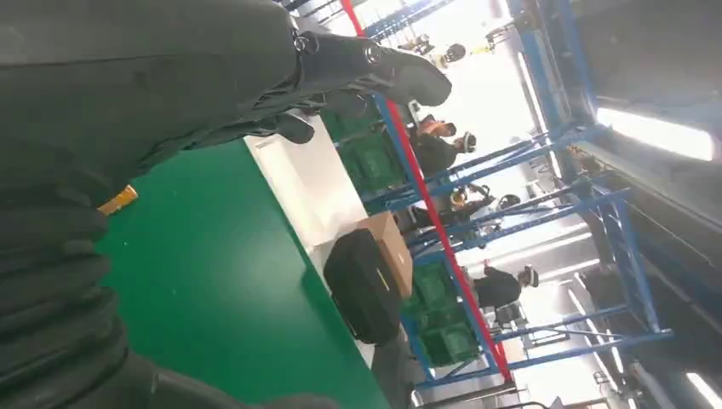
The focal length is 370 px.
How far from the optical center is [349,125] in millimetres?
2456

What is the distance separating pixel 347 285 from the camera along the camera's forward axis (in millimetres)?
876
